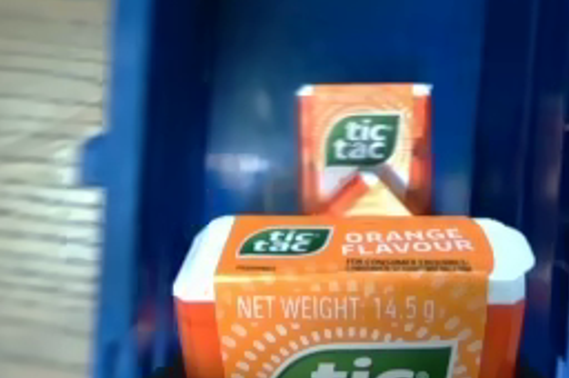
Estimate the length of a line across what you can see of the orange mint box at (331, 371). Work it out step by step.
Actual size ≈ 3.6 cm
Opposite edges: (187, 371), (512, 371)
Apparent size = 512 − 187 = 325 px
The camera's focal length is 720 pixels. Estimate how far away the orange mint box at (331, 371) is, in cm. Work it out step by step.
Depth = focal length × actual size / apparent size = 720 × 3.6 / 325 = 8.0 cm
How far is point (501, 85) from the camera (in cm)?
19.8
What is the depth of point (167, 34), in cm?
15.2
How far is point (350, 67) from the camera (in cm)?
22.0
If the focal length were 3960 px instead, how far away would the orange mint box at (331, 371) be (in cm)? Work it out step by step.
Depth = focal length × actual size / apparent size = 3960 × 3.6 / 325 = 43.9 cm
